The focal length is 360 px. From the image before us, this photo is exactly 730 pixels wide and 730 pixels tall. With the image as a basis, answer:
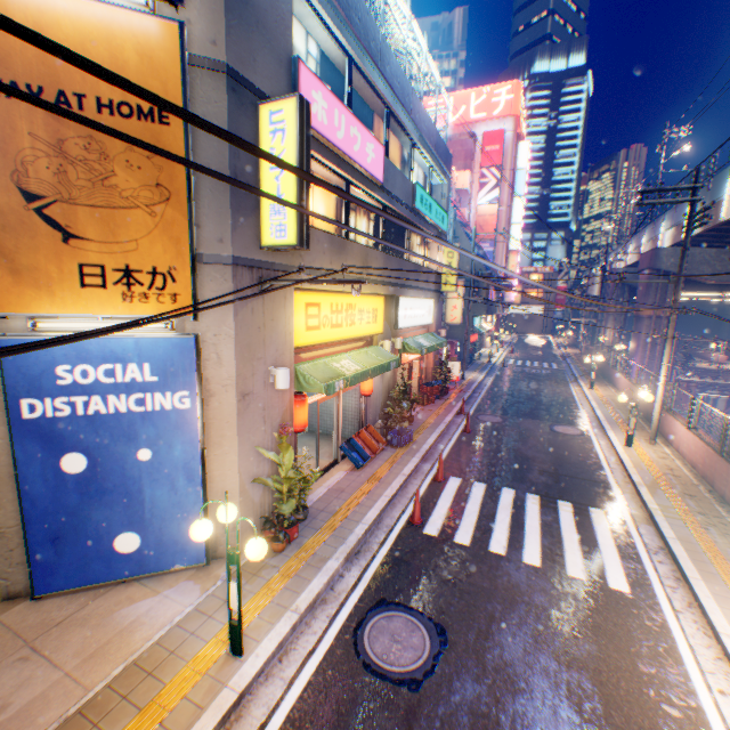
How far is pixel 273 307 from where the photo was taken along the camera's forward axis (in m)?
7.52

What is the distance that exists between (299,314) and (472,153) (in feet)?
161

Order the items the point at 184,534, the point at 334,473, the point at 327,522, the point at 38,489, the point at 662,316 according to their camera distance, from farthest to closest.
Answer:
the point at 662,316
the point at 334,473
the point at 327,522
the point at 184,534
the point at 38,489

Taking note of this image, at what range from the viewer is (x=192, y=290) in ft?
20.0

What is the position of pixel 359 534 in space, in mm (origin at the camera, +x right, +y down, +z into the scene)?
(-114, 3763, 8109)

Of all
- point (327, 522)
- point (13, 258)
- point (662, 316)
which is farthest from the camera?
point (662, 316)

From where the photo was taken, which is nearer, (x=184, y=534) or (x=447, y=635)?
(x=447, y=635)

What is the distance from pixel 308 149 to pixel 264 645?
818cm

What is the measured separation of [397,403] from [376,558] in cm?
855

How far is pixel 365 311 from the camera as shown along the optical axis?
11906 millimetres

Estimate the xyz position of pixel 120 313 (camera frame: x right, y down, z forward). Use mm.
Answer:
(-3880, -823, 5789)

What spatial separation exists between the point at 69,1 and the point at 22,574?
871 cm

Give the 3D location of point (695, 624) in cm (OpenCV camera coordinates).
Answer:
(568, 446, 628)

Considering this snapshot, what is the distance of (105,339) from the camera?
577cm

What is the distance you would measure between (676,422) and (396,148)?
14818 mm

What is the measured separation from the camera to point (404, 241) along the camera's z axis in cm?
1611

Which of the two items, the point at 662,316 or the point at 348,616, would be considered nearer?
the point at 348,616

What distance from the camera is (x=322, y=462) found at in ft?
38.2

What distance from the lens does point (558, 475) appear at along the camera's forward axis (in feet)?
38.5

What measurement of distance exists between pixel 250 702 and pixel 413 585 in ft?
10.6

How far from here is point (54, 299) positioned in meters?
5.47

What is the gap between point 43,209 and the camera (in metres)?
5.25

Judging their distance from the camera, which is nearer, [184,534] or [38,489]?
[38,489]
